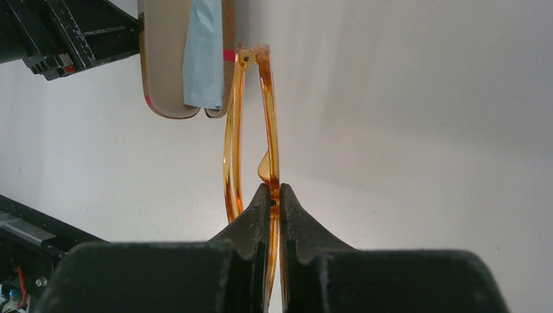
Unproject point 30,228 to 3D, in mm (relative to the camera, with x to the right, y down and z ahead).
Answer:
(-369, 107, 412)

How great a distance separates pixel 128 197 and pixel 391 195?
30.6 cm

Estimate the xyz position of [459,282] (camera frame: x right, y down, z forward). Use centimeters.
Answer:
(2.0, 1.4, 3.1)

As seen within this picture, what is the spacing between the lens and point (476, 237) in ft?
0.759

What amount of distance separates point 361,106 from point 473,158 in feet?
0.330

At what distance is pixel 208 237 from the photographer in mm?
315

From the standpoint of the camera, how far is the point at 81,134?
1.210ft

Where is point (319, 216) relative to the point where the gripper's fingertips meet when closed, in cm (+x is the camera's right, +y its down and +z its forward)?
(4.1, 4.1, 12.4)

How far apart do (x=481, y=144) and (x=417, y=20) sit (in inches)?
4.57

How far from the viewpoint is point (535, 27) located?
0.211m

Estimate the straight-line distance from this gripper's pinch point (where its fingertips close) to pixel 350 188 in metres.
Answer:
0.132

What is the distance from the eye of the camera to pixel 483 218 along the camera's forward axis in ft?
0.751

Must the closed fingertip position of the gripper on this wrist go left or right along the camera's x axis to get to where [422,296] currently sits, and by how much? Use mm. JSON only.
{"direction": "right", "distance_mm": 17}

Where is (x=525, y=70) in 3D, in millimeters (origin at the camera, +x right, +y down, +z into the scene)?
(190, -67, 214)

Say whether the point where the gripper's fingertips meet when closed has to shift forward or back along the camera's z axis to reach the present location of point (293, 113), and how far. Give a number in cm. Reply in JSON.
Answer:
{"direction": "forward", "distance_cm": 12.6}

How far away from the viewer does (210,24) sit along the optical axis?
25.6cm

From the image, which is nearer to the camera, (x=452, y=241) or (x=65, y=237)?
(x=452, y=241)

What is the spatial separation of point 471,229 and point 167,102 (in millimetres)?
290

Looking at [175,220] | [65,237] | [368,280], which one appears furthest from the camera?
[65,237]

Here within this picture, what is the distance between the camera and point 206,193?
1.025 feet

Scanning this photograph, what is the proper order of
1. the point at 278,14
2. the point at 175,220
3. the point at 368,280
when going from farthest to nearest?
1. the point at 175,220
2. the point at 278,14
3. the point at 368,280

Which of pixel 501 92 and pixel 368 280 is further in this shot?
pixel 501 92

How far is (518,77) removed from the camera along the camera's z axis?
0.216m

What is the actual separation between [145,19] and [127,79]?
0.117 meters

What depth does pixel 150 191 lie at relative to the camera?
0.337 metres

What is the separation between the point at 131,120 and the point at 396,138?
0.300 m

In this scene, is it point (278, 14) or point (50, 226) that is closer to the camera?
point (278, 14)
